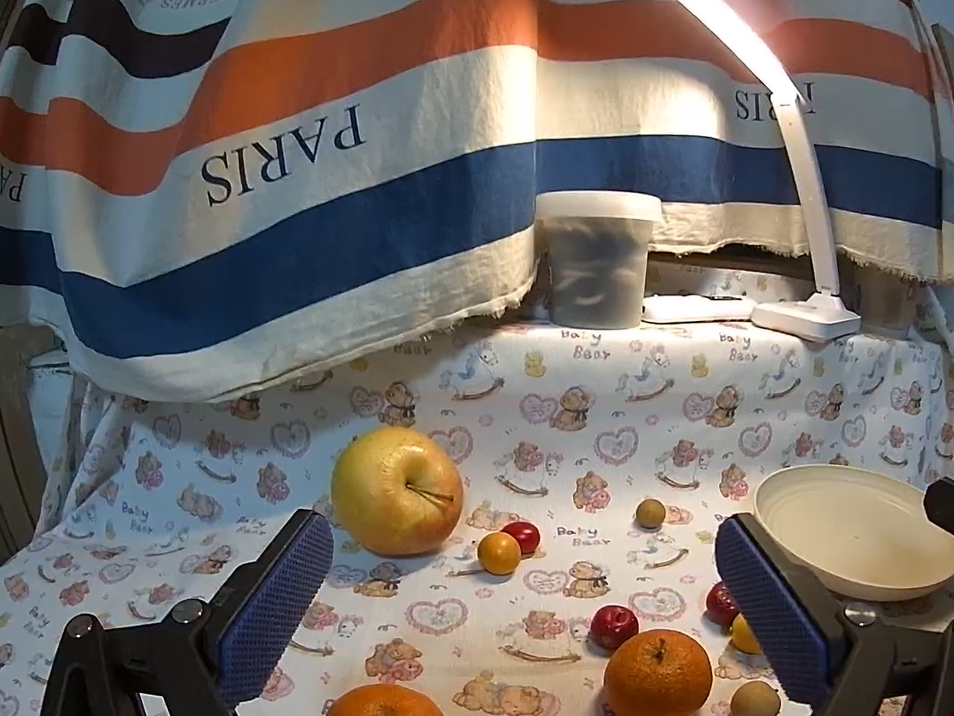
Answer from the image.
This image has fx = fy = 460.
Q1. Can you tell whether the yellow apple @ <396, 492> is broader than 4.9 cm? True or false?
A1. true

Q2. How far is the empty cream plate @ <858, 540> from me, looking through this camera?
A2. 27.1 cm

